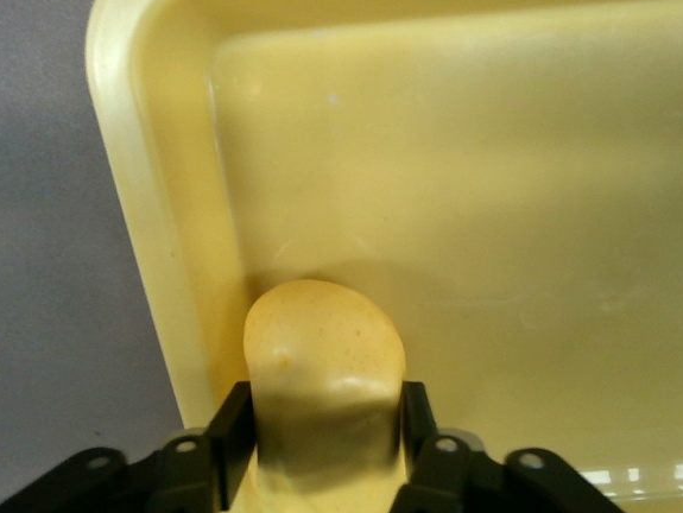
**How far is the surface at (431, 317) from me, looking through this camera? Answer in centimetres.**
18.9 cm

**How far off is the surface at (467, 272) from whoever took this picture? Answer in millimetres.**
182 mm

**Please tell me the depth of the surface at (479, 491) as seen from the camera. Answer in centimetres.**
10.4 cm

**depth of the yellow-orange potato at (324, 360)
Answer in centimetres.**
13.2 cm

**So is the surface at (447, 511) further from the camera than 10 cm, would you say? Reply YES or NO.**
NO

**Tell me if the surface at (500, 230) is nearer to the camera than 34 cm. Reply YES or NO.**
YES

